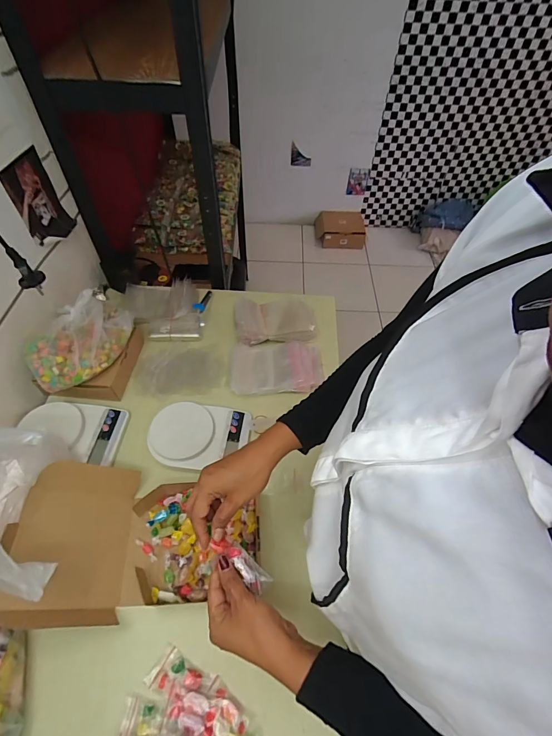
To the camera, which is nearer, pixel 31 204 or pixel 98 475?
pixel 98 475

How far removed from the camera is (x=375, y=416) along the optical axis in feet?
0.956

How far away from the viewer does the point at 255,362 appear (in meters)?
0.762

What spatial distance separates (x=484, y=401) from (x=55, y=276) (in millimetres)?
859

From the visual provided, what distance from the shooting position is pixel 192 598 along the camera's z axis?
520 millimetres

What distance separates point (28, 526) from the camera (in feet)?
1.682

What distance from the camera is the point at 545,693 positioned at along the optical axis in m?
0.169

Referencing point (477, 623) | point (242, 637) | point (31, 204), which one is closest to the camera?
point (477, 623)

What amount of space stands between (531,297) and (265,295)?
732 mm

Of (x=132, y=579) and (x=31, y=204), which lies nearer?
(x=132, y=579)

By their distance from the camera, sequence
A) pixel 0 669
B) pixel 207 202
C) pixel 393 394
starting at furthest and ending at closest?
pixel 207 202 → pixel 0 669 → pixel 393 394

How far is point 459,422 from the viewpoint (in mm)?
232

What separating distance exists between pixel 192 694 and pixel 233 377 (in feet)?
1.596

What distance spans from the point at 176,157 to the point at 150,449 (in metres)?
1.188

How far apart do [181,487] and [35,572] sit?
0.215 m

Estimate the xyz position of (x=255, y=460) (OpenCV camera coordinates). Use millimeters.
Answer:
(-24, 111, 431)

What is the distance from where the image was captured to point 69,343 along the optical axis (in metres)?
0.674

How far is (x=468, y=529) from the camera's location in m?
0.204

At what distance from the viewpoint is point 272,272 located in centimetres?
211.6

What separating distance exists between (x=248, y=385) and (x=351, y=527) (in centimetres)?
47.5

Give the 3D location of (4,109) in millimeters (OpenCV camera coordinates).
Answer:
(-436, -415, 580)

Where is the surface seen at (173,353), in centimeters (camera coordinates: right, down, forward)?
(-22.6, -3.3, 80.0)

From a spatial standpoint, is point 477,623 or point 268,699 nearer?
point 477,623
